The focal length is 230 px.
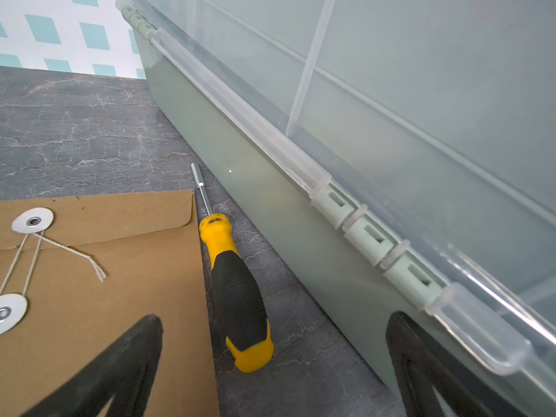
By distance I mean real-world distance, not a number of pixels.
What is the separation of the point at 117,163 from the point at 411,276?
0.894 feet

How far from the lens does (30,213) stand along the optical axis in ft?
0.606

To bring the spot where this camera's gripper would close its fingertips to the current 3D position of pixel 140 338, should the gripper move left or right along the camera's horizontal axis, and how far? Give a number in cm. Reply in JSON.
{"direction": "left", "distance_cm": 4.7}

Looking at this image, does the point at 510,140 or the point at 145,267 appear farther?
the point at 145,267

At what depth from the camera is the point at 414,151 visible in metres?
0.083

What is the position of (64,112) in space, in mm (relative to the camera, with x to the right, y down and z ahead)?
(-258, -108, 272)

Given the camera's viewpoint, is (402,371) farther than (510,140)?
Yes

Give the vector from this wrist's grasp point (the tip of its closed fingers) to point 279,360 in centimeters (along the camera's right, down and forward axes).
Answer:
(0.2, 4.6, 6.2)

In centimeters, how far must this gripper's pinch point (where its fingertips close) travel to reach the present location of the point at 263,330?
5.3

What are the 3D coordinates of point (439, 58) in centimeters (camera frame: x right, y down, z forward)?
(4.7, -4.1, 6.7)

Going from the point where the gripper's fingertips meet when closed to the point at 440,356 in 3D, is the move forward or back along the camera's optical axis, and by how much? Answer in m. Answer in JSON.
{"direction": "back", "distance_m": 0.025}

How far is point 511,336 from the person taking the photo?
0.080m

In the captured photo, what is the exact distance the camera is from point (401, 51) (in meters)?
0.072

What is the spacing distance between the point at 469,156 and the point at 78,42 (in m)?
0.483

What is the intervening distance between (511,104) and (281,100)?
0.091 meters

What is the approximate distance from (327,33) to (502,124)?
6.3 cm

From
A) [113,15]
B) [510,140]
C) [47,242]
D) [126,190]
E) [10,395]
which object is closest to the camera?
[510,140]

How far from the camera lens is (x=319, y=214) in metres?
0.119

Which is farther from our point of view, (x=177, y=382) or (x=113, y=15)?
(x=113, y=15)

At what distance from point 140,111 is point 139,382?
0.313 m

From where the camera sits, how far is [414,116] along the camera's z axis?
7.7cm

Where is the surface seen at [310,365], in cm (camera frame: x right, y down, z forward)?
(2.1, 9.8, 16.0)

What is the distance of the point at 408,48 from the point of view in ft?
0.233

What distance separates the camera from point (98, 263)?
17.2cm

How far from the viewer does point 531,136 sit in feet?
0.200

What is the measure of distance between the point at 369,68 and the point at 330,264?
9.7cm

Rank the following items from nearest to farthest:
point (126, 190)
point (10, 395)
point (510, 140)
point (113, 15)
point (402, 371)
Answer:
point (510, 140), point (402, 371), point (10, 395), point (126, 190), point (113, 15)
